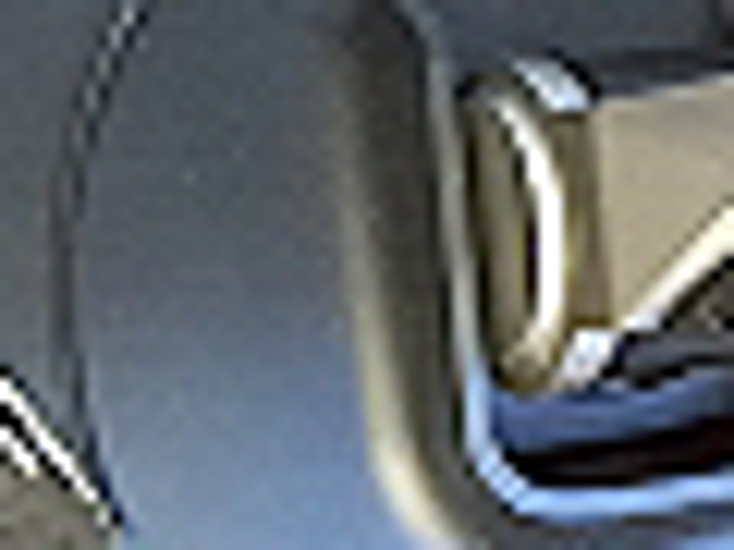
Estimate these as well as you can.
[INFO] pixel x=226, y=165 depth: 42.3 centimeters
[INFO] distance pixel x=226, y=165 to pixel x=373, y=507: 14.2 centimeters
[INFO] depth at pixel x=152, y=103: 41.8 centimeters
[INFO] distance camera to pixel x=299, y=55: 43.7 centimeters
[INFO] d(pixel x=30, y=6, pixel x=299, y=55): 10.4 centimeters
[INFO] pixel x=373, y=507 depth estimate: 42.1 centimeters
